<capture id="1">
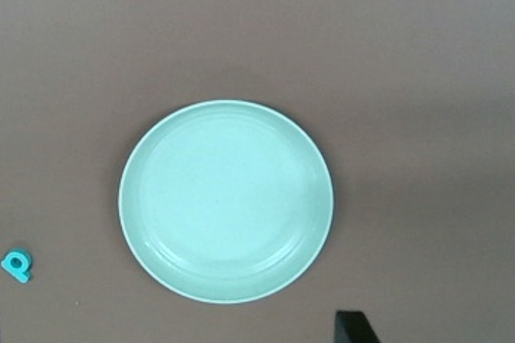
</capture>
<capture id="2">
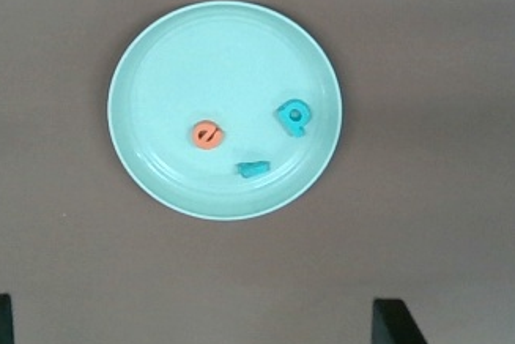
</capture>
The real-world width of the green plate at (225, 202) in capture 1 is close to 7.9 in.
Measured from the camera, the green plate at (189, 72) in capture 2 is 20.7 in away.
